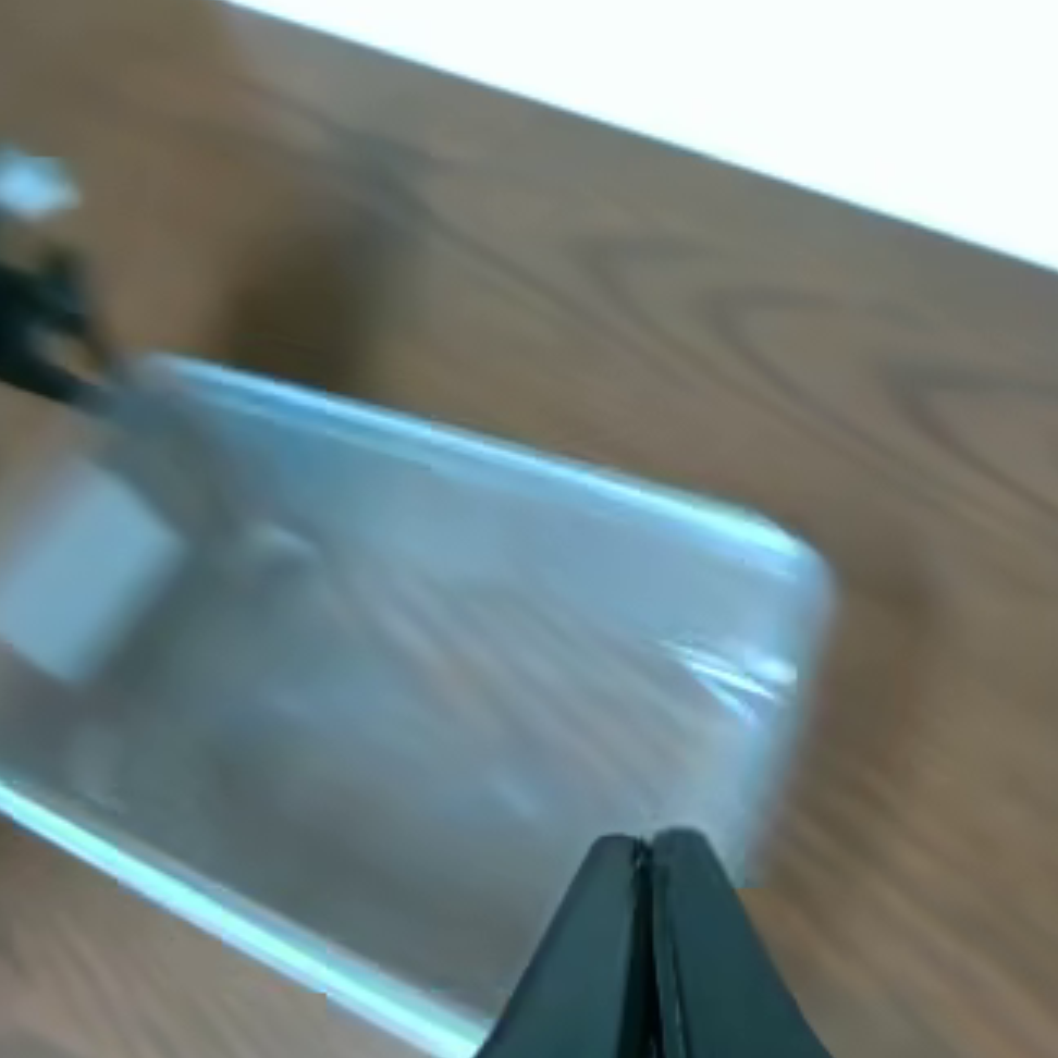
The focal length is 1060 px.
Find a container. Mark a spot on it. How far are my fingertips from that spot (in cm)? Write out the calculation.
Where the fingertips would meet: pixel (628, 920), depth: about 9.5 cm
Container: pixel (380, 684), depth: about 45.9 cm
Ahead = object depth - fingertip depth = 45.9 - 9.5 = 36.4 cm
Right of the fingertips: about -10.8 cm
Down from the fingertips: about 3.1 cm
Distance = sqrt(ahead^2 + right^2 + down^2) = sqrt(36.4^2 + (-10.8)^2 + 3.1^2) = 38.1 cm
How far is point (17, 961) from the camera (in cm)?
41.6
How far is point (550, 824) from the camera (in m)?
0.409
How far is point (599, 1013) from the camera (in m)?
0.062
